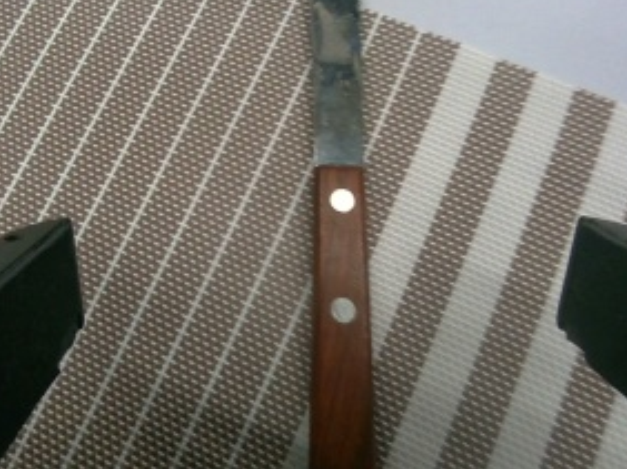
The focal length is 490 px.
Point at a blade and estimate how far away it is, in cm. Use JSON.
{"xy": [336, 45], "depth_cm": 13.8}
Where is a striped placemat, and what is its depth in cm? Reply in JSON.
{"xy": [98, 103], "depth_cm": 14.2}
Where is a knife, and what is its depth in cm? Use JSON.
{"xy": [341, 398], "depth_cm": 11.3}
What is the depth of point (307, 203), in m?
0.132
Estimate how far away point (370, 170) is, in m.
0.133
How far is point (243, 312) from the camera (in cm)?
12.7
